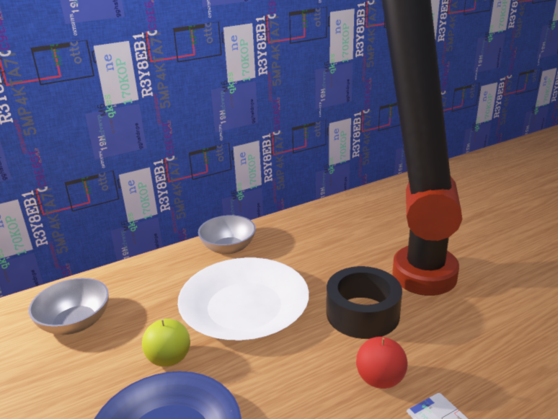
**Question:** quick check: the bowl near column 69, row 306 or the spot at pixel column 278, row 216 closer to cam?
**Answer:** bowl near column 69, row 306

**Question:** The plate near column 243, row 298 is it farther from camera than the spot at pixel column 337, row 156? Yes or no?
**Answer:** no

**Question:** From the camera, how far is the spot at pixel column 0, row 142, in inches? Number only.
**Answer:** 37.3

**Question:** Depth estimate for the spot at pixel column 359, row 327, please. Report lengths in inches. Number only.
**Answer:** 30.0

